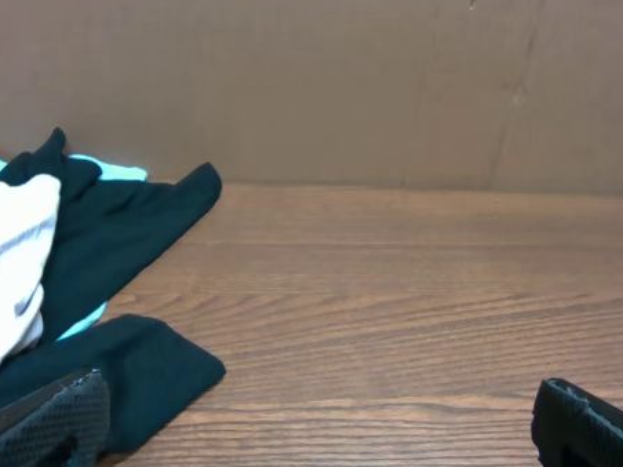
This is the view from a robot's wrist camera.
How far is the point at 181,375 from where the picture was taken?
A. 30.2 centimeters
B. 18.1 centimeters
A. 30.2 centimeters
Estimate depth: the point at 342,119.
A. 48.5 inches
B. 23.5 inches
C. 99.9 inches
B. 23.5 inches
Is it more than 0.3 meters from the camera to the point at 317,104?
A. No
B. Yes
B. Yes
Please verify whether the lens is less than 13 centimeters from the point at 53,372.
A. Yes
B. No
B. No
